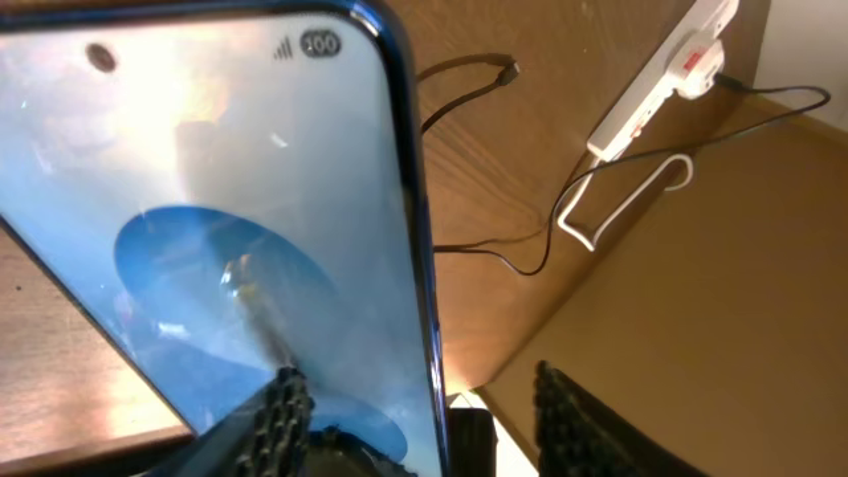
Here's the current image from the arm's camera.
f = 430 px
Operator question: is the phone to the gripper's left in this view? yes
